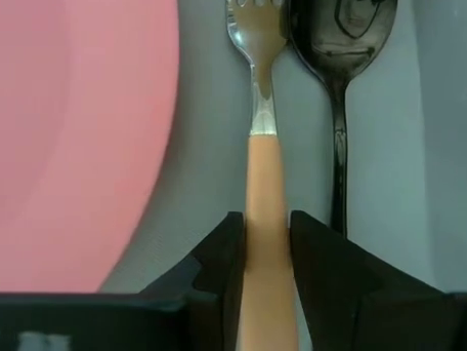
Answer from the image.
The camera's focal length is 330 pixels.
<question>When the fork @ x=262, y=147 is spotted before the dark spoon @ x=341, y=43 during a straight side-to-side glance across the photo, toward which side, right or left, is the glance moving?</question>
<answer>Right.</answer>
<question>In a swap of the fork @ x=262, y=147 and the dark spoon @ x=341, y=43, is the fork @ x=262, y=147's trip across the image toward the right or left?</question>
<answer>Right.</answer>
